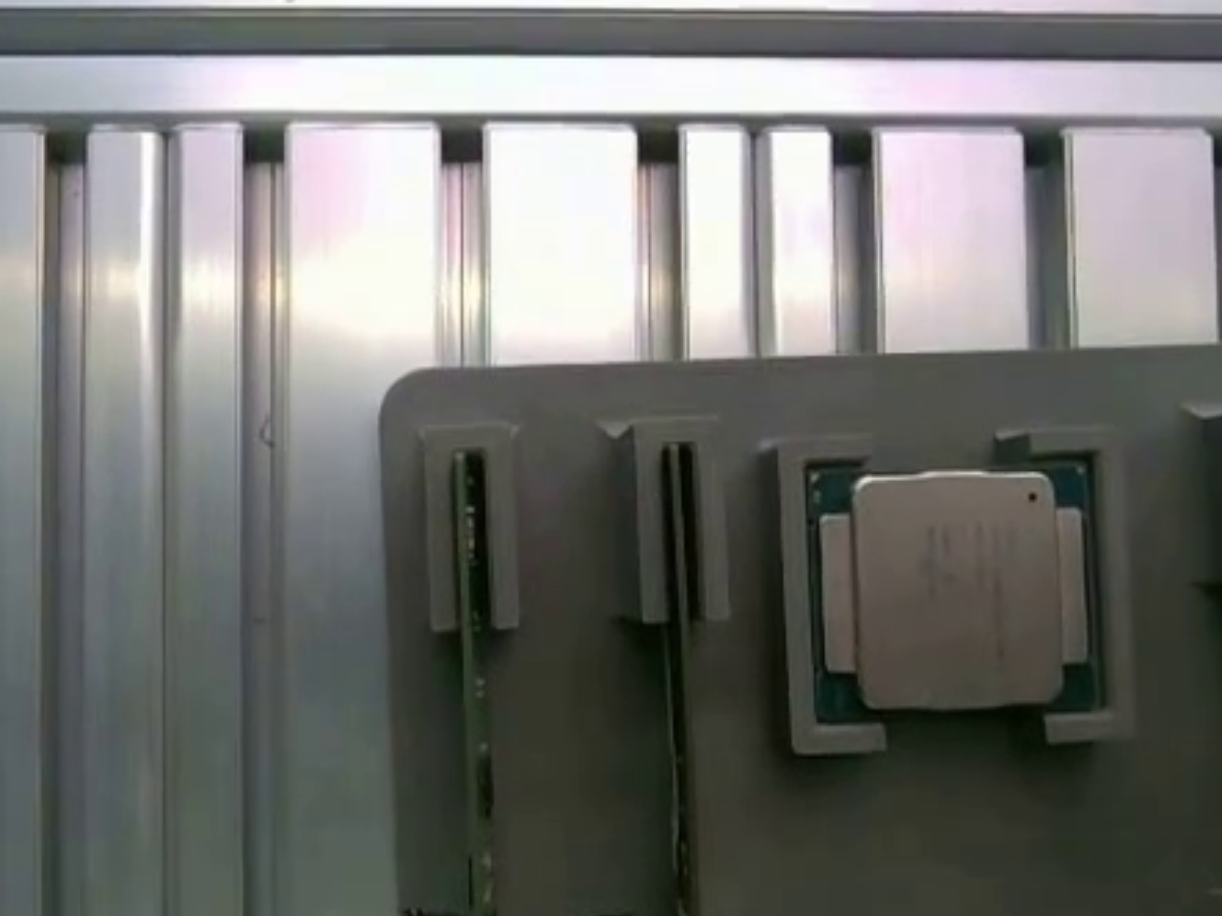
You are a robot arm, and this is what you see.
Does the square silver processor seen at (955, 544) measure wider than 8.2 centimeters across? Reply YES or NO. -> NO
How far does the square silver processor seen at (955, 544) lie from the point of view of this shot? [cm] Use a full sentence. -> The estimated depth of the square silver processor seen at (955, 544) from the camera is 19.6 centimeters.
